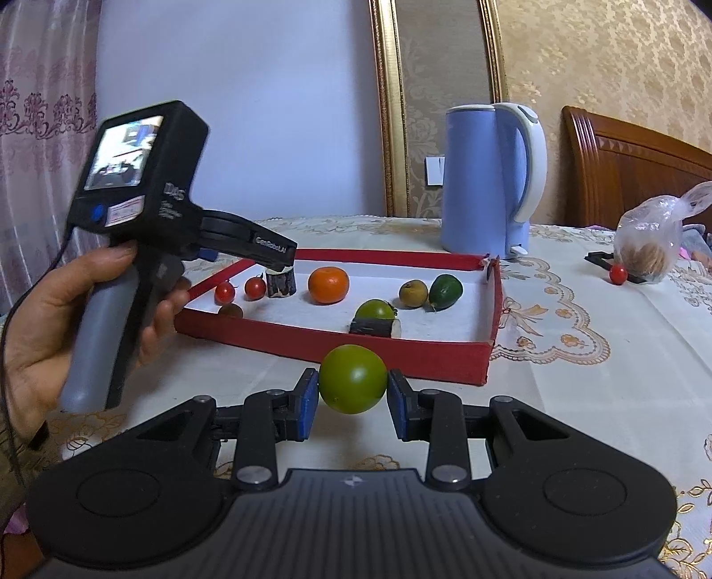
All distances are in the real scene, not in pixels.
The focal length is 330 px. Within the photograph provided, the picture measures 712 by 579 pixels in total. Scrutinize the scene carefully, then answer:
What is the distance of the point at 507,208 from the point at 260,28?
108.9cm

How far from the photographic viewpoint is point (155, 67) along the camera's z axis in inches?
36.45

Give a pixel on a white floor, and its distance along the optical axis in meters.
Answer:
(438, 325), 0.302 meters

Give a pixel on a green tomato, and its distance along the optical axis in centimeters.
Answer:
[376, 310], 27.6 centimeters

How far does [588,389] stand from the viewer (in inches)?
7.58

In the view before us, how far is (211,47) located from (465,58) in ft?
2.972

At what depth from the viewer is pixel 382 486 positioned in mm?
54

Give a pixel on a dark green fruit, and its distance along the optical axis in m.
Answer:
(445, 292), 0.318 m

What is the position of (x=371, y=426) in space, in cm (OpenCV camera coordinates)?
(1.2, 7.9, 19.5)

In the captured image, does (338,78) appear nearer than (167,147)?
No

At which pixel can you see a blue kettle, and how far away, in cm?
(489,177), 42.3 cm

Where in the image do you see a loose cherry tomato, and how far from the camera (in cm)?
(618, 274), 33.9 cm

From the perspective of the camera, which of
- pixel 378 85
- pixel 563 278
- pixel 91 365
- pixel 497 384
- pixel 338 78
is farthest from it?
pixel 338 78

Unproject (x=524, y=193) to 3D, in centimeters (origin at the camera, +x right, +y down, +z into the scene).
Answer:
(23.2, -14.1, 39.0)

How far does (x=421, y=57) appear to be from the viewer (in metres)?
0.817

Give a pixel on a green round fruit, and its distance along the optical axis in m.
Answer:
[353, 379], 0.132 m

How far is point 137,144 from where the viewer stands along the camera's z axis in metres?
0.146

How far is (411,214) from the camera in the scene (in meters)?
1.017

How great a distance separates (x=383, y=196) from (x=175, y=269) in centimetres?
97.0

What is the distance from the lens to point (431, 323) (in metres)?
0.305

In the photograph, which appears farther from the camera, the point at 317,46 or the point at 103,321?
the point at 317,46

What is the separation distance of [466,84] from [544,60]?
0.351 m

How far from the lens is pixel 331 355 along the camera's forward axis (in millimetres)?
142
